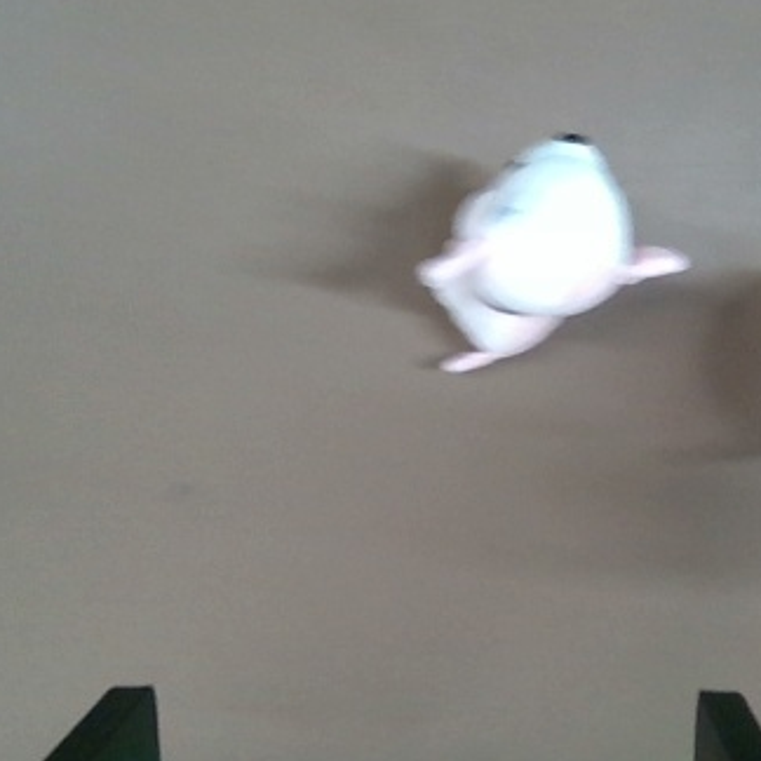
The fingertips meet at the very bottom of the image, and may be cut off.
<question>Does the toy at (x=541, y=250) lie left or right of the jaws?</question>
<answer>Right, I think.</answer>
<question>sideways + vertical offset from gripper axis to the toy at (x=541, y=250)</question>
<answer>The gripper should go 4.4cm right and 11.8cm up.</answer>
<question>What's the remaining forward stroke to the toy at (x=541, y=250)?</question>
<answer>Approx. 39.8cm.</answer>
